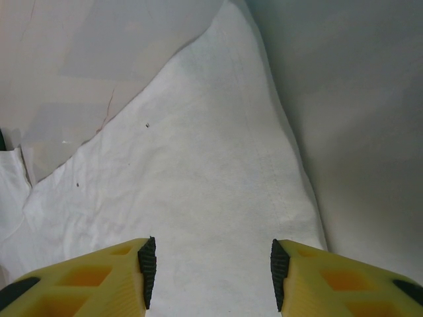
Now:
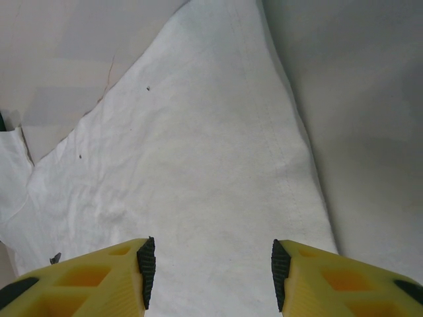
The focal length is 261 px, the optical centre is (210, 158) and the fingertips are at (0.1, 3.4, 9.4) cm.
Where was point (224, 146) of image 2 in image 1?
[225, 194]
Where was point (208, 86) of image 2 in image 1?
[209, 130]
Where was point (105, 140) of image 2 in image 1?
[103, 172]
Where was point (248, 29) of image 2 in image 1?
[251, 76]
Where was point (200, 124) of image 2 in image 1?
[200, 168]
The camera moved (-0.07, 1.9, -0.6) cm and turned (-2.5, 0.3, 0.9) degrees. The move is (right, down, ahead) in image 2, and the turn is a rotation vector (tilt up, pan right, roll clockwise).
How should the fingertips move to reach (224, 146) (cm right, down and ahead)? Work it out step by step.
Same point in image 1: (225, 194)
Lens distortion: small
Without the rotation = (225, 194) rotated by (2.5, -0.3, -0.9) degrees = (224, 182)
Disparity in y = 182 - 146 = 36 px
Pixels from centre = 182 - 158 = 24 px
Depth = (focal length * move down - pixels from centre * move ahead) / disparity = (261 * 1.9 - 24 * (-0.6)) / 36 = (495.9 - (-14.4)) / 36 = 510.3 / 36 = 14.2 cm
Right of the camera = (x - centre x) * depth / focal length = (224 - 210) * 14.2 / 261 = 0.8 cm
Down from the camera = (y - centre y) * depth / focal length = (146 - 158) * 14.2 / 261 = -0.7 cm
Offset = (right, down, depth) - fingertips = (0.8, -0.7, 14.2) - (0.1, 3.4, 9.4) = (0.7, -4.1, 4.8) cm
Between the fingers? no
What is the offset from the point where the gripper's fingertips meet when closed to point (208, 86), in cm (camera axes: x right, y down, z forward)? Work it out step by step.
Same point in image 1: (209, 130)
Lens distortion: small
Without the rotation = (209, 130) rotated by (2.5, -0.3, -0.9) degrees = (207, 118)
Disparity in y = 118 - 86 = 32 px
Pixels from centre = 118 - 158 = -40 px
Depth = (focal length * move down - pixels from centre * move ahead) / disparity = (261 * 1.9 - (-40) * (-0.6)) / 32 = (495.9 - 24) / 32 = 471.9 / 32 = 14.7 cm
Right of the camera = (x - centre x) * depth / focal length = (208 - 210) * 14.7 / 261 = -0.1 cm
Down from the camera = (y - centre y) * depth / focal length = (86 - 158) * 14.7 / 261 = -4.1 cm
Offset = (right, down, depth) - fingertips = (-0.1, -4.1, 14.7) - (0.1, 3.4, 9.4) = (-0.2, -7.5, 5.3) cm
Between the fingers? no
